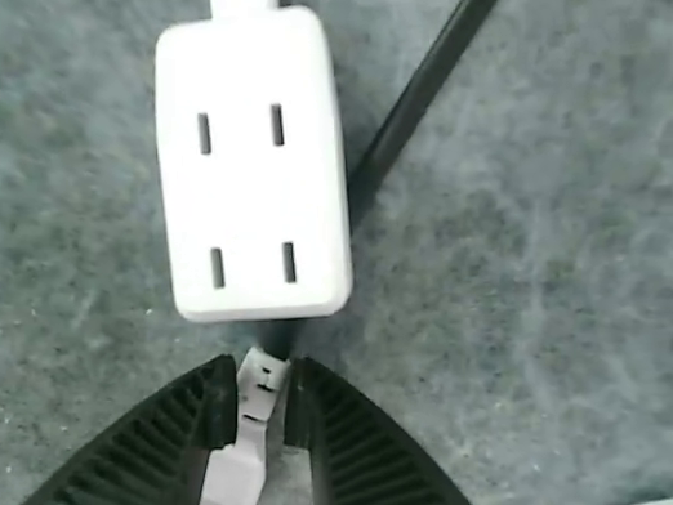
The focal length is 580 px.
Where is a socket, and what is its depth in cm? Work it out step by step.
Location: (253, 166)
Edge pixels: (158, 156), (342, 142)
Size in pixels = sqrt((342 - 158)**2 + (156 - 142)**2) = 185 px
Physical size ~ 3.1 cm
Depth = focal length * physical size / size in pixels = 580 * 3.1 / 185 = 9.7 cm
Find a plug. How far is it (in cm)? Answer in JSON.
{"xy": [234, 469], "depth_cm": 12.6}
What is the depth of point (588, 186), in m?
0.111
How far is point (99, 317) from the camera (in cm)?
12.8
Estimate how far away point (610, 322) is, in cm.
11.8
